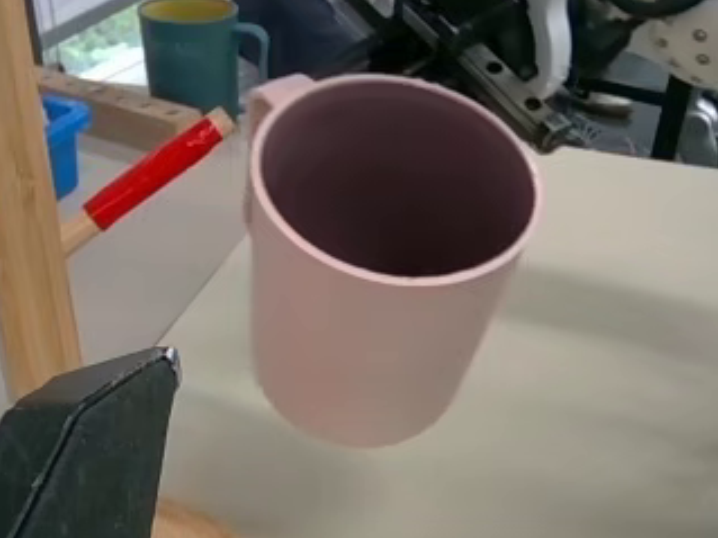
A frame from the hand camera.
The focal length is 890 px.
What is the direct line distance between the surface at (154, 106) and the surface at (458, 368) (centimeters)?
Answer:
Looks like 53.2cm.
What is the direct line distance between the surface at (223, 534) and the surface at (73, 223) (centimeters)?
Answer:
Looks like 17.2cm.
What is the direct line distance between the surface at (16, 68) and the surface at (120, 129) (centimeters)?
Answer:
Looks like 54.2cm.
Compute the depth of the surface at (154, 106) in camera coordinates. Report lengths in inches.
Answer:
29.8in from the camera.
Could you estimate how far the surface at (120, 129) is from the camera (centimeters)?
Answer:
Approximately 76.0cm.
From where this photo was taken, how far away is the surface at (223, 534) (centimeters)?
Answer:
It's 37.7cm away.
